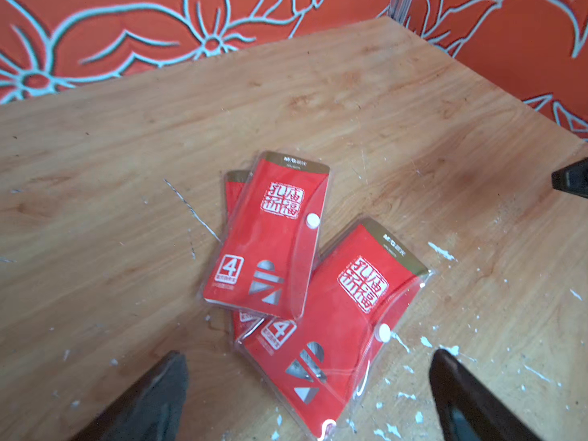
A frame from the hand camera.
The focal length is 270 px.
- Is the separation between point x=297, y=86 and the camera under 20 centimeters?
- No
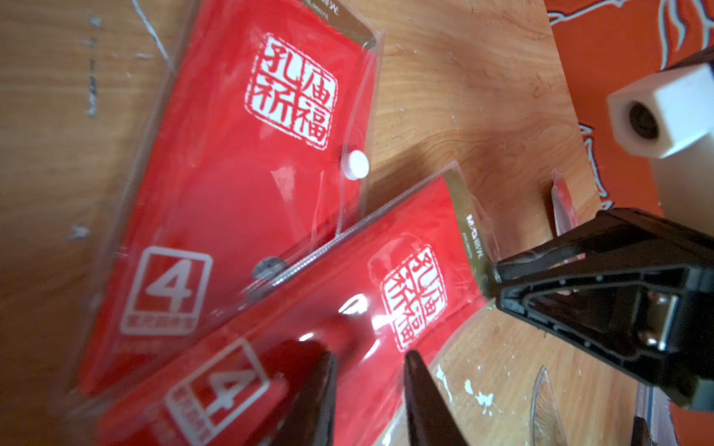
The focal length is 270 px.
- Is the separation between point x=137, y=108 and the camera under 18 centimeters?
- Yes
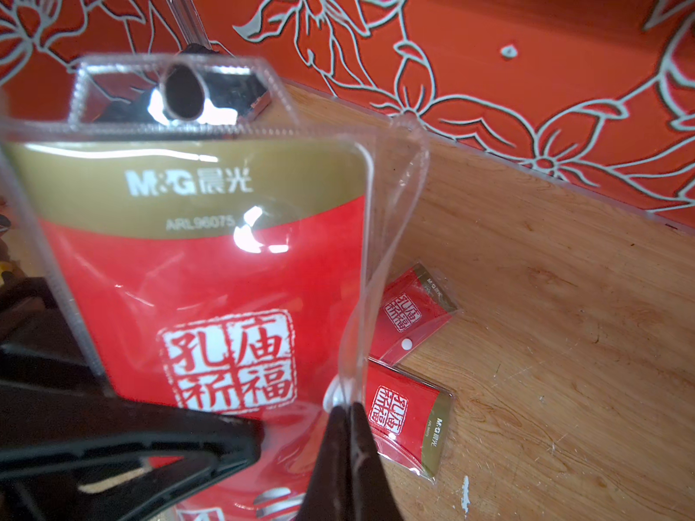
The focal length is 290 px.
- Is the separation between point x=122, y=50 and the camera under 20 centimeters?
- No
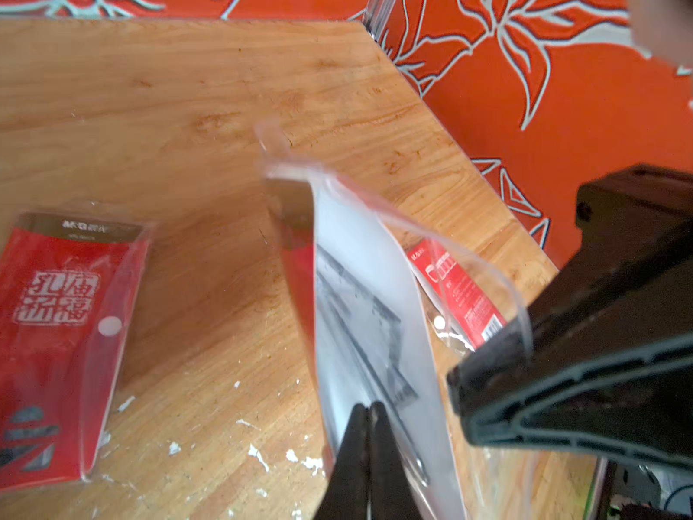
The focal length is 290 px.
- Is the separation between point x=265, y=149 and the camera under 73 centimeters?
- Yes
